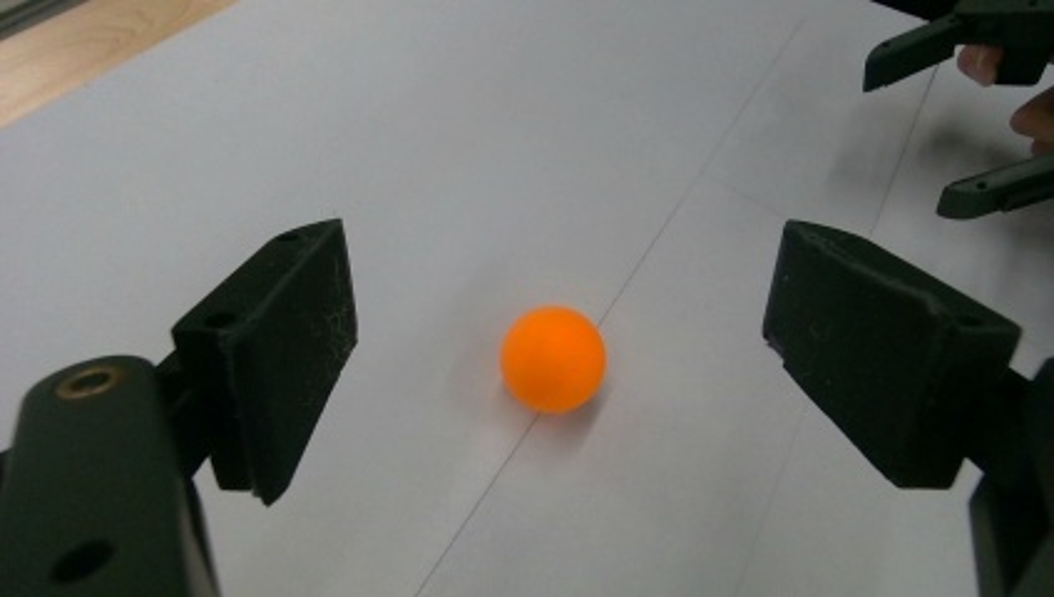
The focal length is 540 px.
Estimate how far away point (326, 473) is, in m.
0.196
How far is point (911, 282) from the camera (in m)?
0.075
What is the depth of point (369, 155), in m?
0.278
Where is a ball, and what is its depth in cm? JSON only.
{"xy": [555, 361], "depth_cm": 19.1}
